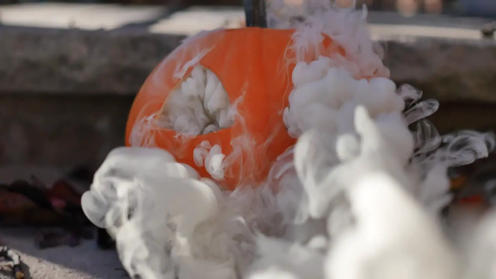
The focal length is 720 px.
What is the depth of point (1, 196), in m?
0.914
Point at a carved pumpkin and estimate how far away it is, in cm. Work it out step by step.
Position in the image: (245, 90)
Endpoints: (127, 145), (336, 43)
Span in the image = sqrt((336 - 127)^2 + (145 - 43)^2) = 233 px
Physical span: about 25.0 cm
Distance from the camera = focal length * physical span / span in the image = 720 * 25.0 / 233 = 77.3 cm
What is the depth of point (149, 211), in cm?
68.7
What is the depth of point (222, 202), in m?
0.729
